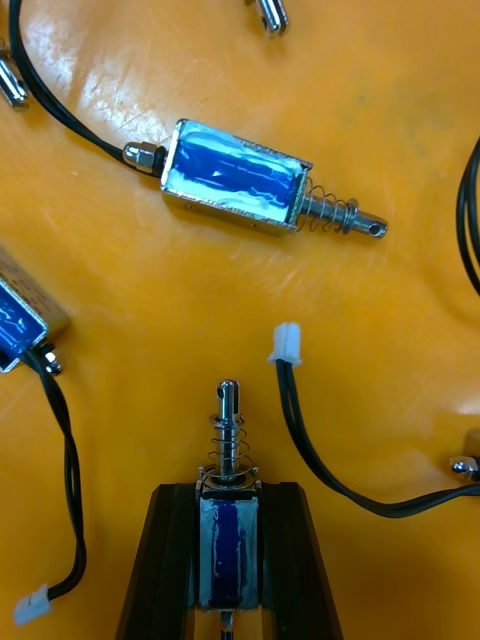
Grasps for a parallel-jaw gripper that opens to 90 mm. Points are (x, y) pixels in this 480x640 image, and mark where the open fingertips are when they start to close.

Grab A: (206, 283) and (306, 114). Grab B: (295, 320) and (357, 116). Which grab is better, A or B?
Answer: A

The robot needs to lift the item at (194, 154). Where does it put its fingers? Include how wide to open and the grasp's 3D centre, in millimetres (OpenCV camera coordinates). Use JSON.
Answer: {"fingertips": [[234, 273], [283, 116]], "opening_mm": 38, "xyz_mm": [7, -27, 93]}

